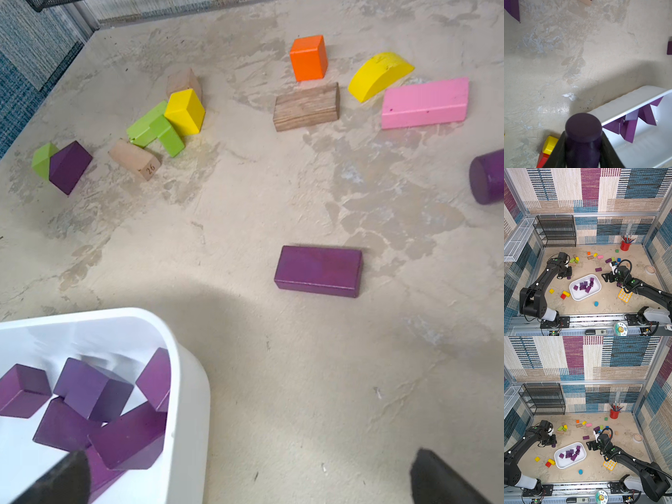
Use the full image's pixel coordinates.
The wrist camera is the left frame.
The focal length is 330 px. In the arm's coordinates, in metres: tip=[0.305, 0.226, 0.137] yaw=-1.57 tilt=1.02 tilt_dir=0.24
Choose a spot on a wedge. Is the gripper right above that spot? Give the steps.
Wedge: at (69, 166)
Going straight down, the gripper lands at: (327, 480)
Gap right in the picture ≈ -0.279 m
Gap up in the picture ≈ 0.317 m
Picture right, in the arm's axes = (cos(yaw), sin(yaw)) = (cos(-1.57), sin(-1.57)) = (0.001, -1.000)
Picture up, in the arm's axes = (-sin(yaw), cos(yaw)) = (1.000, 0.001)
Move = gap right · picture right + gap up · picture up = -0.279 · (0.001, -1.000) + 0.317 · (1.000, 0.001) = (0.317, 0.279) m
Goal = tip + move = (0.305, 0.226) + (0.317, 0.279) = (0.622, 0.505) m
Length of the move = √(0.317² + 0.279²) = 0.422 m
Lined up (within 0.02 m)? 0.422 ≥ 0.02, so no
